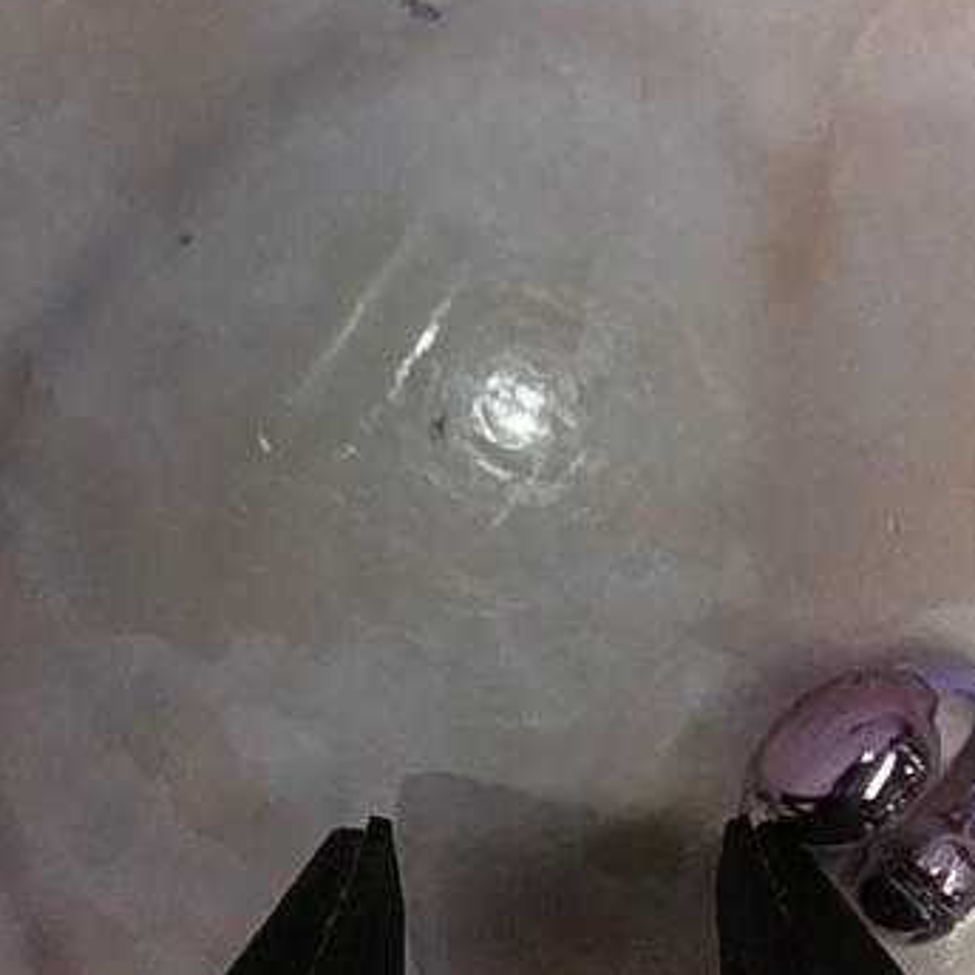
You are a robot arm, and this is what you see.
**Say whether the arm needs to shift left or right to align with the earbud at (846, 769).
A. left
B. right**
B.

